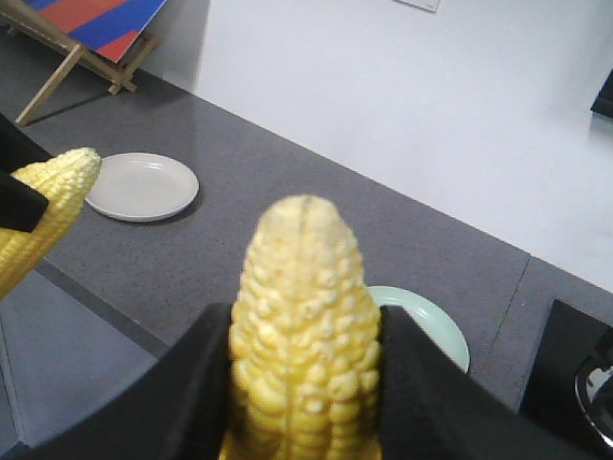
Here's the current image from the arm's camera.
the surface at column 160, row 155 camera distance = 107.3 cm
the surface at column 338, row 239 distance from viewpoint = 11.2 cm
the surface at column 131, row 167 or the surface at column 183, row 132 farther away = the surface at column 183, row 132
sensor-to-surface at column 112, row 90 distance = 121.6 cm
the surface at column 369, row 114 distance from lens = 107.1 cm
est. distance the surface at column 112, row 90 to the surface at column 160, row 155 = 26.7 cm
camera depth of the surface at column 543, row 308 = 90.4 cm
